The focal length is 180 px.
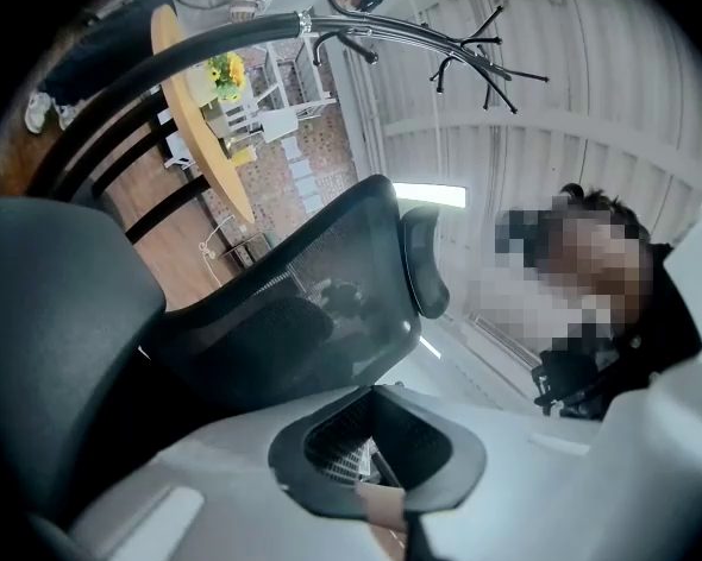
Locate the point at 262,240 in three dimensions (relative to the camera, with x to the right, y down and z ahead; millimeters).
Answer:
(-1110, -506, 2134)

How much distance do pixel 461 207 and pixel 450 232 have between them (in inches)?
34.06

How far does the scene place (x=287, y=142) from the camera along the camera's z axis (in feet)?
6.40

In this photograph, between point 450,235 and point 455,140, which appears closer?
point 455,140

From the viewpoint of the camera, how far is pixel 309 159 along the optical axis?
2167 mm

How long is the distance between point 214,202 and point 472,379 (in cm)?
487.9

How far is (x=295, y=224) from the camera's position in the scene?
95.43 inches

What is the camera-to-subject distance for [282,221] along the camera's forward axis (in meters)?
2.33

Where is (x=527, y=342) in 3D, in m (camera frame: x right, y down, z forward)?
(2.250, 0.773, 1.610)

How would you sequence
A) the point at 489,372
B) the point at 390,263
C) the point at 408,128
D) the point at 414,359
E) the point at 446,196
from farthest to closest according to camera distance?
the point at 414,359 > the point at 489,372 > the point at 408,128 > the point at 446,196 > the point at 390,263

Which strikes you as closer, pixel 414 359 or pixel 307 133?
pixel 307 133

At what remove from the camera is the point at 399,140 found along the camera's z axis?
6.455 ft

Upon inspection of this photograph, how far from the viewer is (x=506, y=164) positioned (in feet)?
3.86

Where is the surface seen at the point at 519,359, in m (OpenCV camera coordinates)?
(2.035, 0.941, 1.535)

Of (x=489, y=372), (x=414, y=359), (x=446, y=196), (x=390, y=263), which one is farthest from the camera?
(x=414, y=359)

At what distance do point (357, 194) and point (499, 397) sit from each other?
369.9cm

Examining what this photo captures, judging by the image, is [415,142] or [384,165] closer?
[415,142]

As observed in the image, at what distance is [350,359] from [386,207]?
1.103ft

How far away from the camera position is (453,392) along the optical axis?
114.91 inches

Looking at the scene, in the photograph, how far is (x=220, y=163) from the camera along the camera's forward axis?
0.47 meters

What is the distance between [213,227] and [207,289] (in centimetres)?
111.0

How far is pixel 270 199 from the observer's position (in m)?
2.16

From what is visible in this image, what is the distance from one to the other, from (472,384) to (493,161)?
3783 millimetres
